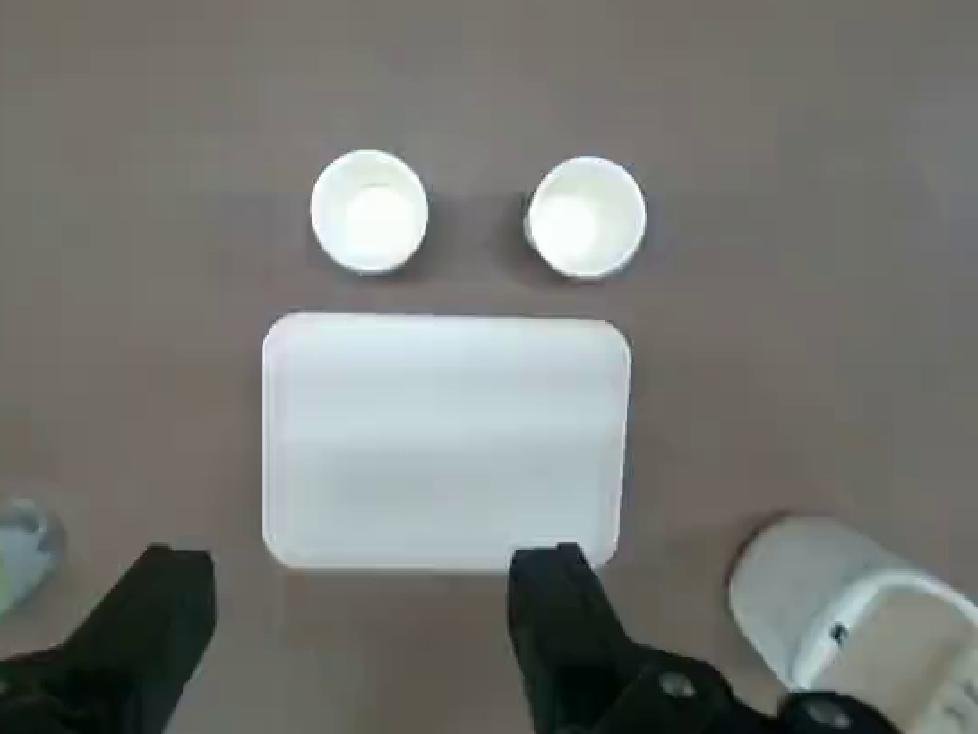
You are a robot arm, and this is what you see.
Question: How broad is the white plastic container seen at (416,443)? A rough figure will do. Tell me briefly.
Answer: Roughly 302 millimeters.

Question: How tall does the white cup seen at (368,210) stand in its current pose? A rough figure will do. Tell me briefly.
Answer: I'd say 88 millimeters.

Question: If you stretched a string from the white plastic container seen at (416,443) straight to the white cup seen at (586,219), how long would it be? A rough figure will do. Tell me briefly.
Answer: They're about 231 millimeters apart.

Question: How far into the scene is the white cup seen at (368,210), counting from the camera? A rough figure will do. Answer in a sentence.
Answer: The camera is 563 millimeters from the white cup seen at (368,210).

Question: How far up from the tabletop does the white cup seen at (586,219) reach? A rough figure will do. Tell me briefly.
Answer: Its top is 102 millimeters up.

